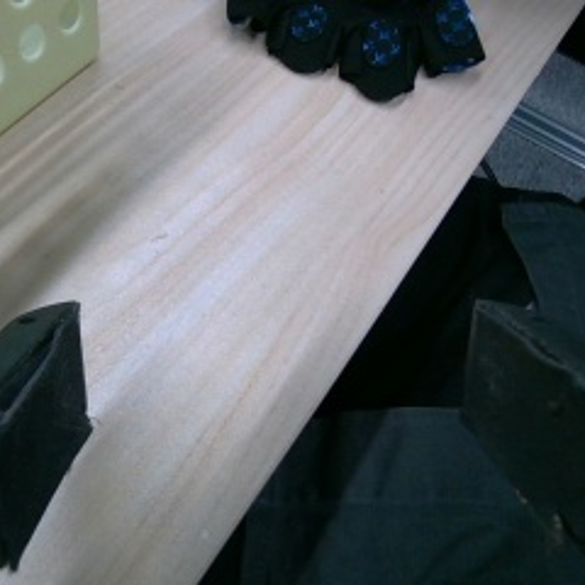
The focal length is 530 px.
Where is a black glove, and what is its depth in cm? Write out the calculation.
Position in the image: (386, 37)
Edges: (269, 49), (481, 49)
Size in pixels = 481 - 269 = 212 px
Real size ≈ 7.3 cm
Distance = focal length × real size / size in pixels = 530 × 7.3 / 212 = 18.2 cm
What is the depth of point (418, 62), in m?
0.19
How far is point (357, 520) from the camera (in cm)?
19.6
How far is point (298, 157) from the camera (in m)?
0.16
